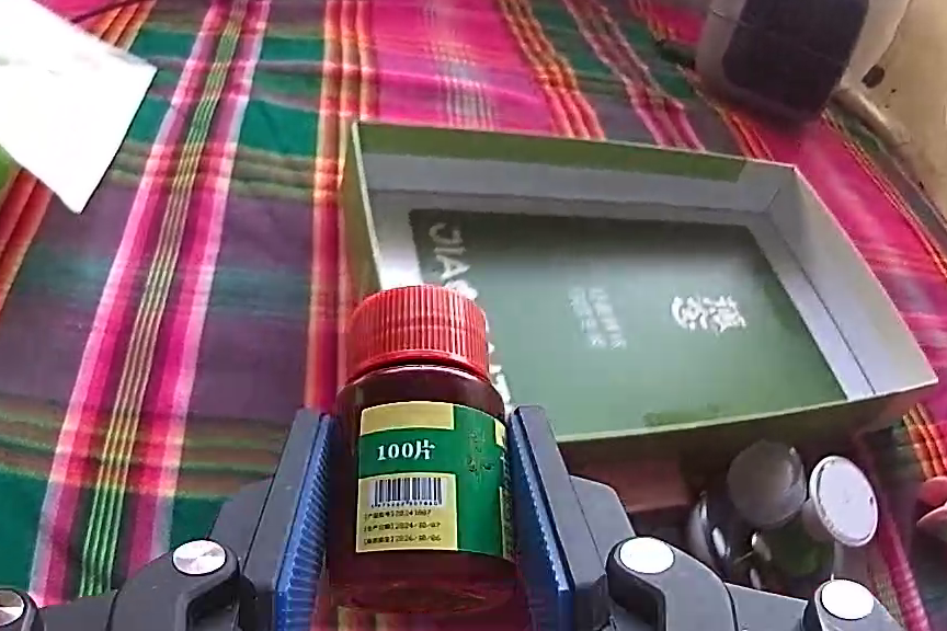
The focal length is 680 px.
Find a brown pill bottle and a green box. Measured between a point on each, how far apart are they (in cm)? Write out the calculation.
Brown pill bottle: at (418, 470), depth ≈ 10.2 cm
Green box: at (686, 307), depth ≈ 27.9 cm
Difference in the image plane ≈ 12.0 cm
Depth difference = 27.9 - 10.2 = 17.7 cm
Straight-line distance = √(difference in the image plane² + depth difference²) = √(12.0² + 17.7²) = 21.4 cm
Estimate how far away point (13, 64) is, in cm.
26.3
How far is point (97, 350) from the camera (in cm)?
20.7
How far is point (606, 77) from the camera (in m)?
0.42
